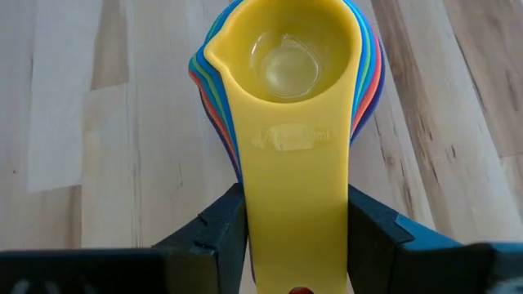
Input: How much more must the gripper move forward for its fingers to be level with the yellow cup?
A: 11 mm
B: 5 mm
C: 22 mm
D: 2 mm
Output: C
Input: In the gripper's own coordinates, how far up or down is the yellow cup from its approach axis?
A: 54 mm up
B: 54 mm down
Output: A
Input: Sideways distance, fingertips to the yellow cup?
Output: 4 mm to the left
